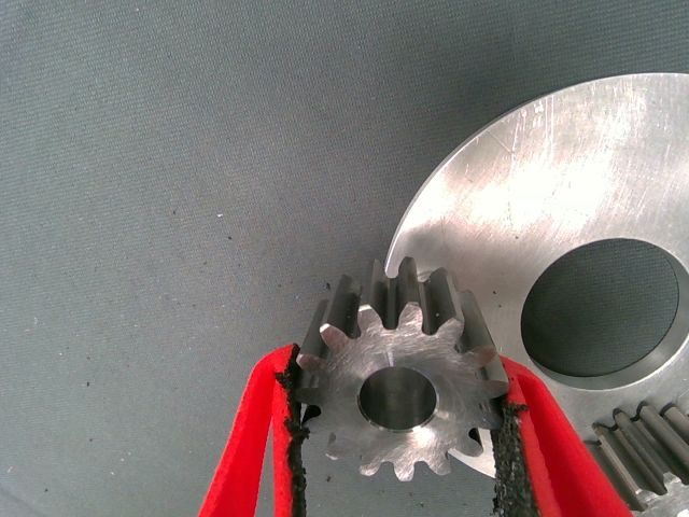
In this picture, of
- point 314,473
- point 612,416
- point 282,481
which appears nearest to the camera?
point 282,481

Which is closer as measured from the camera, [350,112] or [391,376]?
[391,376]

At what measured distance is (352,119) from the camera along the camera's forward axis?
11.8cm

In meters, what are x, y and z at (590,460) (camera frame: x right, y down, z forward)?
(0.037, 0.031, 0.065)

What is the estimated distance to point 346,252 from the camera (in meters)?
0.130

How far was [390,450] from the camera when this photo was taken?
0.085 metres

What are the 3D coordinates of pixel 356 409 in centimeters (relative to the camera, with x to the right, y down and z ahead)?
(0.1, 2.9, 8.2)

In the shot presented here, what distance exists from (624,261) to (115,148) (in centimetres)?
15.6

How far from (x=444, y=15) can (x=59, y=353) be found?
16.8 cm

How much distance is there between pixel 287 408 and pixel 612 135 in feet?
0.339

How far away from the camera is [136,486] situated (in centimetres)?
16.8

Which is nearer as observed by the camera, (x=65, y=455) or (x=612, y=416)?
(x=612, y=416)

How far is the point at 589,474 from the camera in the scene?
0.205 feet

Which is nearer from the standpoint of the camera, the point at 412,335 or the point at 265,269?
the point at 412,335

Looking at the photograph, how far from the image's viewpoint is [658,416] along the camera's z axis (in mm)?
126

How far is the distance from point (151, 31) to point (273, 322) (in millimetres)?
92

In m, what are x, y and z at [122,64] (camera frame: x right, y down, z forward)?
(-0.065, -0.056, 0.117)

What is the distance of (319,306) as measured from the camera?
9.3cm

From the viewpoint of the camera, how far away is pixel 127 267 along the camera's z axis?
0.137 meters

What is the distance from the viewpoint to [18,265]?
0.140 metres

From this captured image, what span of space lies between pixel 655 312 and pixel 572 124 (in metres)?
0.067

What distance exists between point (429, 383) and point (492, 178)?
0.060 m

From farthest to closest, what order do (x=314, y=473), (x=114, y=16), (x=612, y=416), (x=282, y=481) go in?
1. (x=314, y=473)
2. (x=612, y=416)
3. (x=114, y=16)
4. (x=282, y=481)
